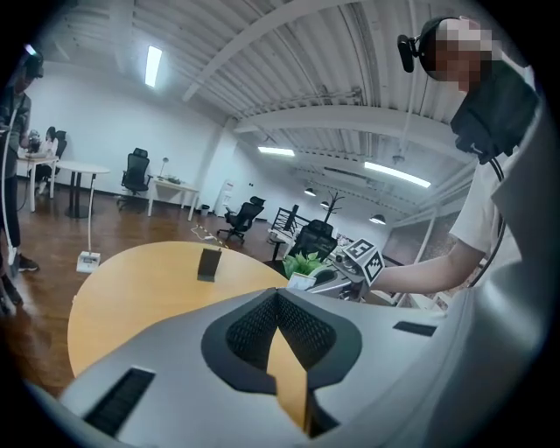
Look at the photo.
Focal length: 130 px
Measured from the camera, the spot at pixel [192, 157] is 3.0 m away.
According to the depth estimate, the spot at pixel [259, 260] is 2.5 m from the camera.
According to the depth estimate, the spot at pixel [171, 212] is 2.7 m from the camera.
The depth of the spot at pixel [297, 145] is 3.8 m.
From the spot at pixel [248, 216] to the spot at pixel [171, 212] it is 2.0 m.
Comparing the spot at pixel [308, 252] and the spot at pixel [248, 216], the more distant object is the spot at pixel [248, 216].
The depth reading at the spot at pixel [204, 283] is 0.5 m.
